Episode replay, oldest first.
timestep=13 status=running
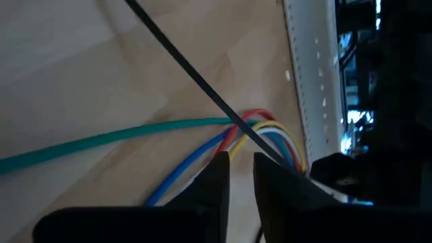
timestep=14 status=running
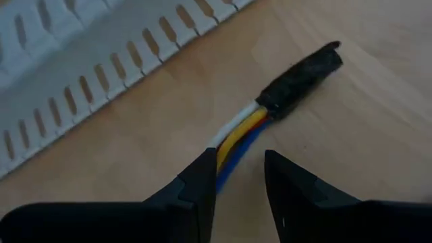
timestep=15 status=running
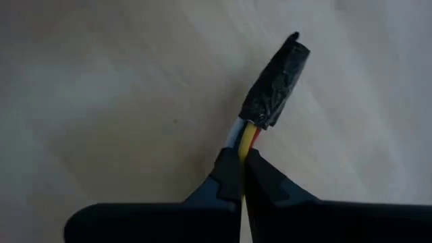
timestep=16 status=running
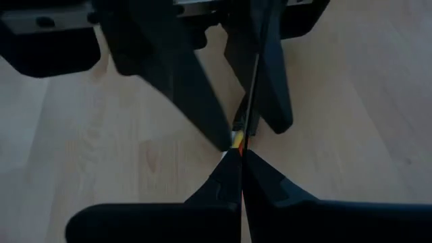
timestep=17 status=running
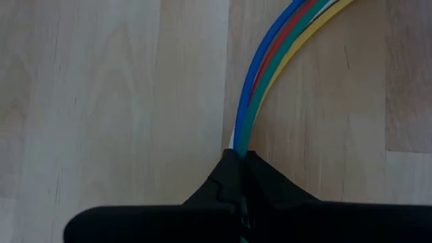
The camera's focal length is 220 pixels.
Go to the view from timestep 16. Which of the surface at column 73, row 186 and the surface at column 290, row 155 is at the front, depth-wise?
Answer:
the surface at column 290, row 155
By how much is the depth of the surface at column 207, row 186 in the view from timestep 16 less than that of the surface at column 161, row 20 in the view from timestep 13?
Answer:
54 mm
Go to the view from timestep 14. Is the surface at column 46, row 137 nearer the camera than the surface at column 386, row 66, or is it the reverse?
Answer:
the surface at column 386, row 66
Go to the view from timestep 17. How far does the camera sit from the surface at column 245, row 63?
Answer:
approx. 128 mm
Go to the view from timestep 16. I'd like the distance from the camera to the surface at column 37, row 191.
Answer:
approx. 202 mm
